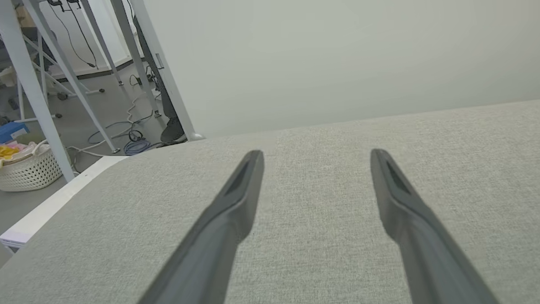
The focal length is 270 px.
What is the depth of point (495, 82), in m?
0.61
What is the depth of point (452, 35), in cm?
55.9
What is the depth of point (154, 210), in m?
0.30
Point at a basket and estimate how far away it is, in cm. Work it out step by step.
Location: (26, 174)
Endpoints: (16, 160), (34, 189)
Size in the image = sqrt((34 - 16)^2 + (189 - 160)^2) = 34 px
Physical size ≈ 13.6 cm
Depth = focal length * physical size / size in the image = 270 * 13.6 / 34 = 108.0 cm
